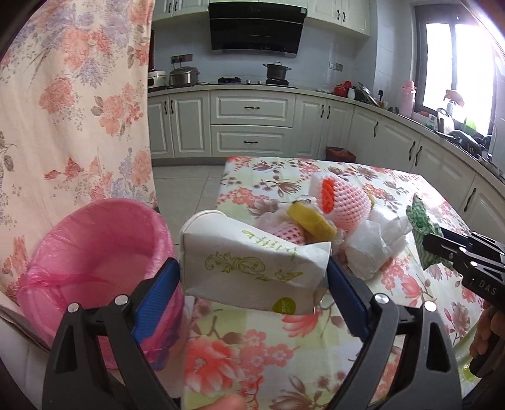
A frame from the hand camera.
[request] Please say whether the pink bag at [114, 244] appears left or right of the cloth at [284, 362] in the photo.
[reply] Left
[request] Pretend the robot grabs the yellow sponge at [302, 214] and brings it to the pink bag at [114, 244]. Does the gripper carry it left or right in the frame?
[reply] Left
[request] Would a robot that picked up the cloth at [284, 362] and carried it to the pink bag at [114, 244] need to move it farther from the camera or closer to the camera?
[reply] Farther
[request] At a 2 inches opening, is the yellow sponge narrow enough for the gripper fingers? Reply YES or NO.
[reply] YES
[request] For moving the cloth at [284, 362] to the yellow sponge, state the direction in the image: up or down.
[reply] Up
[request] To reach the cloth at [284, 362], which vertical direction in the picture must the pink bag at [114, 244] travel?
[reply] Down
